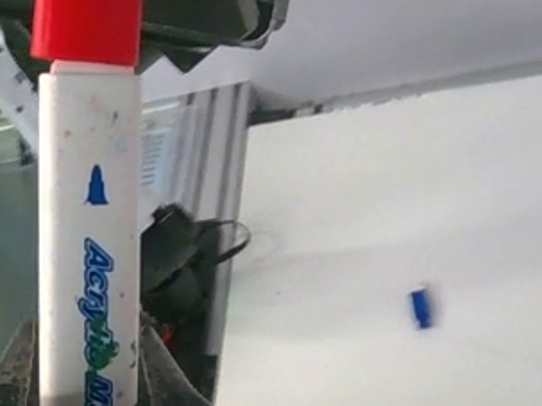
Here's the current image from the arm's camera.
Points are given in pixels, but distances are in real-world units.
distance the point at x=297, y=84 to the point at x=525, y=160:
28.3 cm
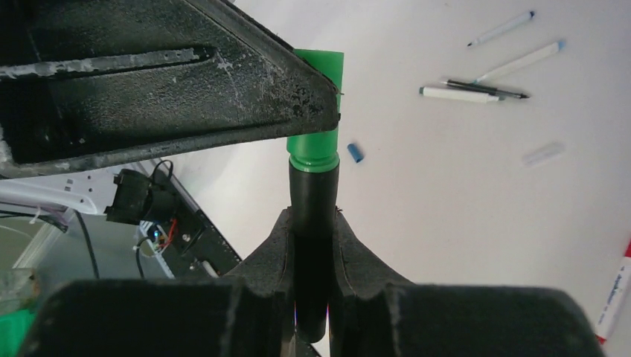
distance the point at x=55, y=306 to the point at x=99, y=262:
80.5 cm
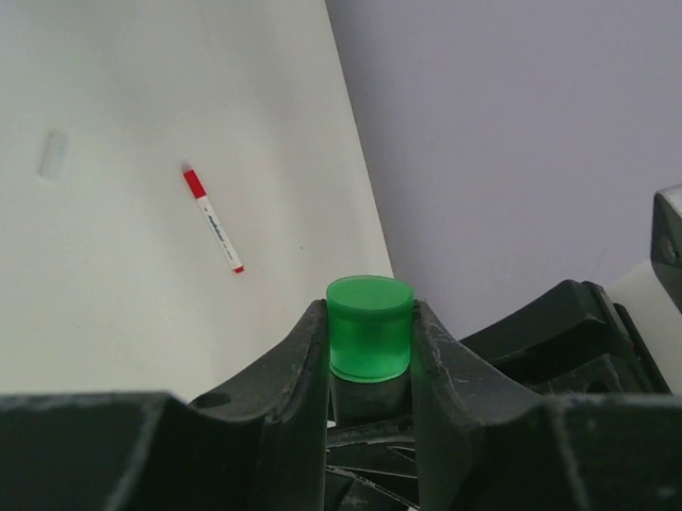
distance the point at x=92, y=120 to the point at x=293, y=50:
29.9 cm
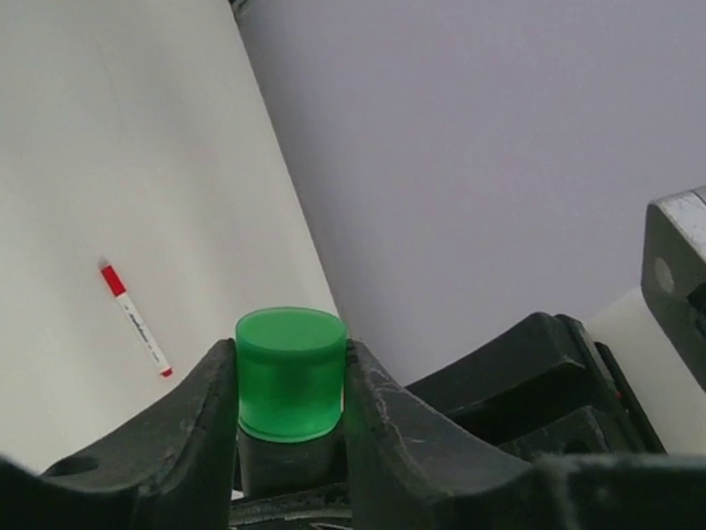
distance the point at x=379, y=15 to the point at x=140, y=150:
33.4 cm
